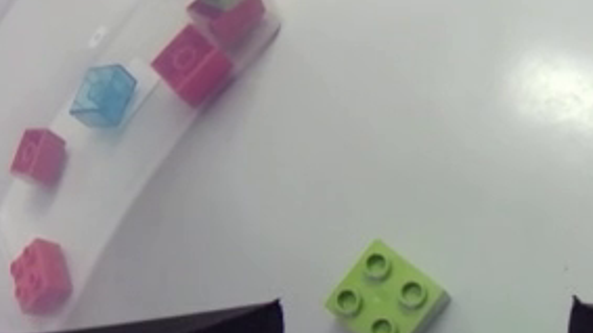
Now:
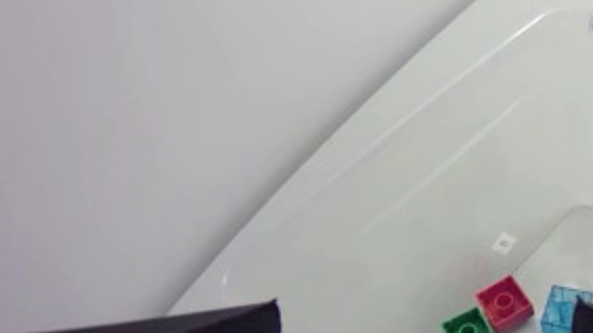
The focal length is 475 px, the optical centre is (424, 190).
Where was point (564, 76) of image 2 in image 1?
out of view
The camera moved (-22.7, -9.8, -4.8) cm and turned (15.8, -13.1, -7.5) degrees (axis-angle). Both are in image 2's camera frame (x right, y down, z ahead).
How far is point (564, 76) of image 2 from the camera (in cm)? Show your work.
Match in image 1: out of view, so can't triangulate
Estimated depth ~ 31.2 cm
